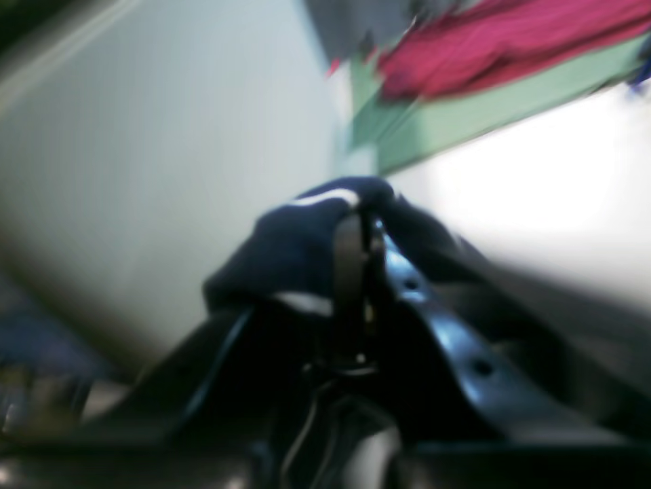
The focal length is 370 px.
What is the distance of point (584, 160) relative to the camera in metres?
0.546

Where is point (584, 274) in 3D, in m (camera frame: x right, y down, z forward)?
(0.324, 0.038, 0.448)

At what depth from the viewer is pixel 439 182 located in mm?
680

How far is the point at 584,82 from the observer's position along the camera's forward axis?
653mm

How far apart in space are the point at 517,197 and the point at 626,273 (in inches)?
7.31

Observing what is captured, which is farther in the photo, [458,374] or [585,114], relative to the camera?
[585,114]

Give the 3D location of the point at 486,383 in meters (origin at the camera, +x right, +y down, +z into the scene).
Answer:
(0.026, 0.023, 0.059)

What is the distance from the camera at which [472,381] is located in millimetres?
60

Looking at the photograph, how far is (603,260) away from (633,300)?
6.1 cm

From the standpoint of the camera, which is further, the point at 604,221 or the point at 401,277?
the point at 604,221

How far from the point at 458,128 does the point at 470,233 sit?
285 millimetres

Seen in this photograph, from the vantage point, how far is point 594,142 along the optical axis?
0.559 m

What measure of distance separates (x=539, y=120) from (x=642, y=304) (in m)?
0.387

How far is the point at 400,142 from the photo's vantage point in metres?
0.814

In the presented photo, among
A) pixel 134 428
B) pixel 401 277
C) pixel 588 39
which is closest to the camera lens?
pixel 134 428

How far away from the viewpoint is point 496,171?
2.050 ft

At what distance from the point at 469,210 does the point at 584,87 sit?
1.076 feet

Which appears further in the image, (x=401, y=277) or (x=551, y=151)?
(x=551, y=151)

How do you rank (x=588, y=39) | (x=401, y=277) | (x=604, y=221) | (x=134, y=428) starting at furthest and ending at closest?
(x=588, y=39) > (x=604, y=221) > (x=401, y=277) > (x=134, y=428)

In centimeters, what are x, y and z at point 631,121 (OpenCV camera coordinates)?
(47.4, -19.0, 55.0)

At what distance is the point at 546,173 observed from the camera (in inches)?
22.29

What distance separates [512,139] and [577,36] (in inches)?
12.31

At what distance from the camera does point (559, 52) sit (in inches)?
29.44
